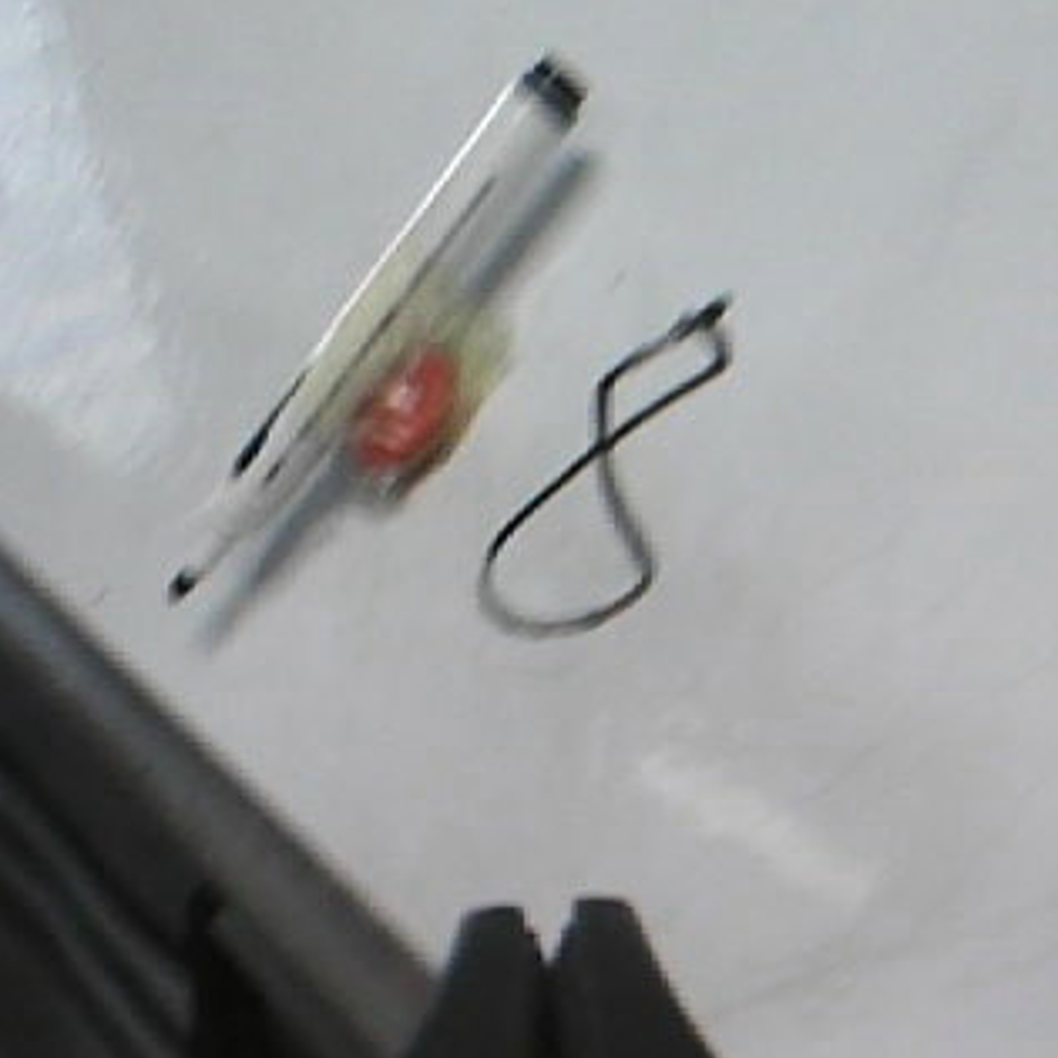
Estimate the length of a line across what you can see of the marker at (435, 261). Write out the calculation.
Real span ~ 14.8 cm
Endpoints: (192, 589), (572, 77)
Span in pixels = sqrt((572 - 192)**2 + (589 - 77)**2) = 638 px
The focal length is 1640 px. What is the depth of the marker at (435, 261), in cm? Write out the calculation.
Distance from the camera = focal length * real span / span in pixels = 1640 * 14.8 / 638 = 38.0 cm
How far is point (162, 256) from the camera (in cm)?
45.1
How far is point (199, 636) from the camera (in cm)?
38.7
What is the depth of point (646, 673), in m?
0.299
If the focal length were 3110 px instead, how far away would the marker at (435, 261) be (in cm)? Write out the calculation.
Distance from the camera = focal length * real span / span in pixels = 3110 * 14.8 / 638 = 72.1 cm
